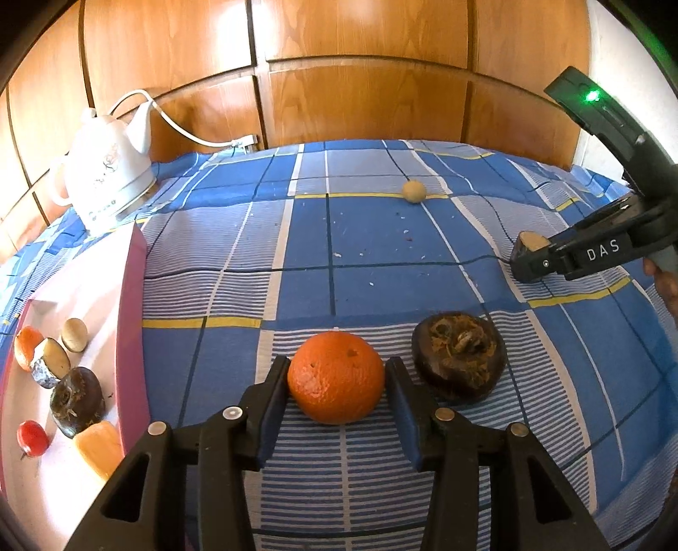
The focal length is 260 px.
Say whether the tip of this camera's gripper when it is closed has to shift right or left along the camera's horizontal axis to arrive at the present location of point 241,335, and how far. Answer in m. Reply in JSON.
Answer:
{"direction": "left", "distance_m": 0.053}

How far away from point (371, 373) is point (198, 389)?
8.7 cm

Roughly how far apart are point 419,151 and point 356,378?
380mm

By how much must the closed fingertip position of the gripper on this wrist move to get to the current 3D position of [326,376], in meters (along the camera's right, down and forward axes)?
(-0.004, -0.006, -0.040)

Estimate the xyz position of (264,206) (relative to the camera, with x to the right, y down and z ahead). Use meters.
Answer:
(-0.071, -0.088, 0.239)

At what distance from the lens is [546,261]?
0.425 ft

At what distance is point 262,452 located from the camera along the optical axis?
66mm

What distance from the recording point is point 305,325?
143 millimetres

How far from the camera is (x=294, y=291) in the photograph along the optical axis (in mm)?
162

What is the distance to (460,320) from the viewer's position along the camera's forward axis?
0.373 ft

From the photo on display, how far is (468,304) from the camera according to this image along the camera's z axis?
0.494ft

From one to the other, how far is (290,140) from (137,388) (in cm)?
45.3

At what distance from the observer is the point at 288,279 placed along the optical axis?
169 millimetres

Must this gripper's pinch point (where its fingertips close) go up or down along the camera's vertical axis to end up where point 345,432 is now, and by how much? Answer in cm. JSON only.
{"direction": "down", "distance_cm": 2.4}

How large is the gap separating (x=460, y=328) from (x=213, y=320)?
135 millimetres

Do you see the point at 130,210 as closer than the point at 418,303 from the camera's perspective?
No

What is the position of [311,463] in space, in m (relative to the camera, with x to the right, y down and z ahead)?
(-0.011, 0.069, 0.092)

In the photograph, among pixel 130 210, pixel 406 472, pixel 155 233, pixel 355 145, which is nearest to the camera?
pixel 406 472

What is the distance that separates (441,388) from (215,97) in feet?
1.699

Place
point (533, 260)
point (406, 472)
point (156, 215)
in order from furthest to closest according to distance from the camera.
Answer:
point (156, 215) > point (533, 260) > point (406, 472)

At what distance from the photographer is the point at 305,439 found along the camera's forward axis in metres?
0.099

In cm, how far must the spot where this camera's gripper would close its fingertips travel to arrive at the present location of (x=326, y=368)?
3.9

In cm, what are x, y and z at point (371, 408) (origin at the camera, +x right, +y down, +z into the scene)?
(1.4, 4.5, 9.6)

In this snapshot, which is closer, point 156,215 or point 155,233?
point 155,233

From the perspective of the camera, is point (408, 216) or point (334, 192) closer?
point (408, 216)

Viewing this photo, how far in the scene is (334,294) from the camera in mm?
160

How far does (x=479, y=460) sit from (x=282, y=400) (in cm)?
7.6
